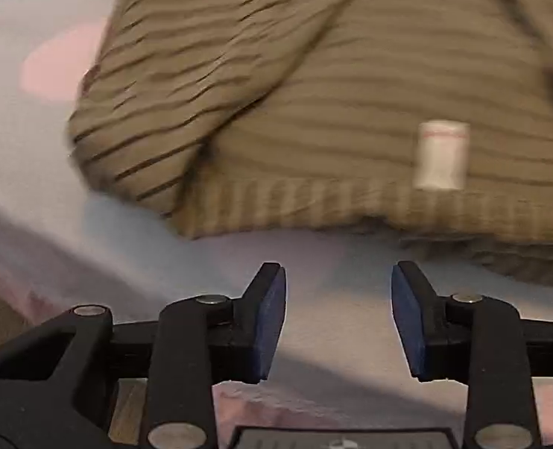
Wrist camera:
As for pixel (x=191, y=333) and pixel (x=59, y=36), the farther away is pixel (x=59, y=36).
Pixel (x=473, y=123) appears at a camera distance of 230 millimeters.
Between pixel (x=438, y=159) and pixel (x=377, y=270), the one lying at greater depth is pixel (x=377, y=270).
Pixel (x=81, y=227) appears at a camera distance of 293 millimeters.
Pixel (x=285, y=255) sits 278 millimeters from the camera.
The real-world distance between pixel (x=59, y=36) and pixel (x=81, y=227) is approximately 149 millimeters.
